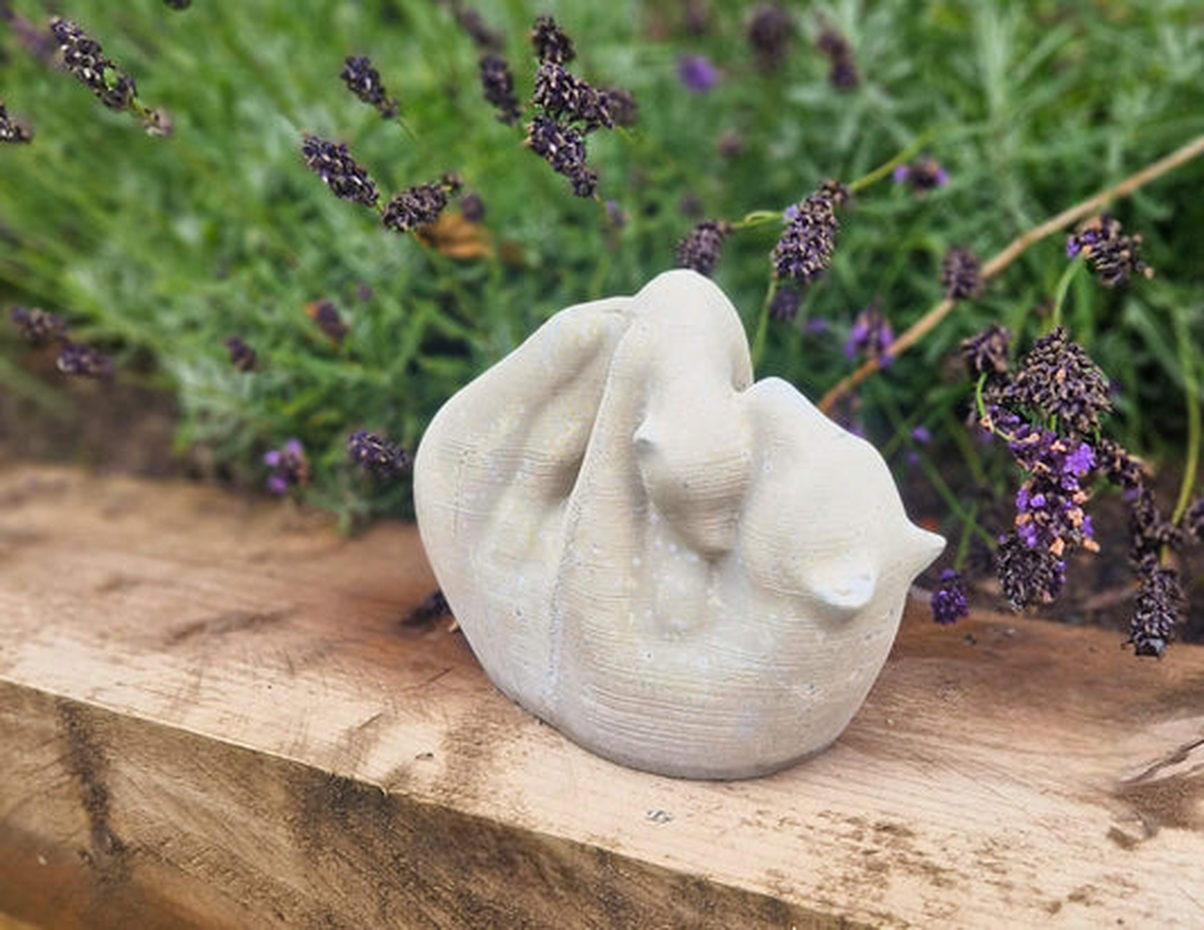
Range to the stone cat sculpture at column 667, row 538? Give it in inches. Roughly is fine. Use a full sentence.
The camera is separated from the stone cat sculpture at column 667, row 538 by 20in.
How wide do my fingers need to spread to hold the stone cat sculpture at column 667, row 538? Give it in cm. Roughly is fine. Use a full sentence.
The stone cat sculpture at column 667, row 538 is approximately 12cm in width.
